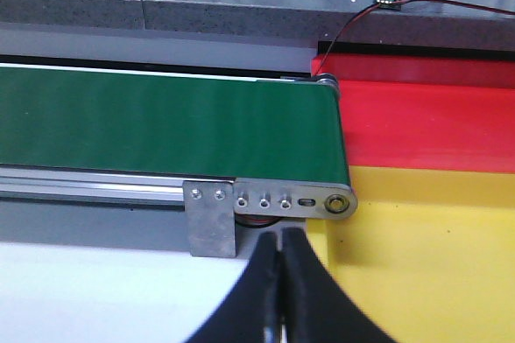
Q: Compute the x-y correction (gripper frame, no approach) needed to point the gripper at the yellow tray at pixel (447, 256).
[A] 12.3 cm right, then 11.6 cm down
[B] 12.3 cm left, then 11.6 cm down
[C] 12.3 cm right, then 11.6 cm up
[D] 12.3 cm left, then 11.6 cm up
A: A
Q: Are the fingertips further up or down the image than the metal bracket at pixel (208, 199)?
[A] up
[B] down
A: B
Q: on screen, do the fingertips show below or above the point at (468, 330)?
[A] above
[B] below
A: A
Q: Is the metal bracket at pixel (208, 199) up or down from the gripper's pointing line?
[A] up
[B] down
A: B
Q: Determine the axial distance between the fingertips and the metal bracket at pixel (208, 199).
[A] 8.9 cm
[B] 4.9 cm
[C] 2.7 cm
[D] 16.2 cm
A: D
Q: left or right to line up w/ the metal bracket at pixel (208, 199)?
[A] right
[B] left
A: B
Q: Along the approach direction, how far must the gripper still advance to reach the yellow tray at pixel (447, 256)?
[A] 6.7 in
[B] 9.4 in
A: A
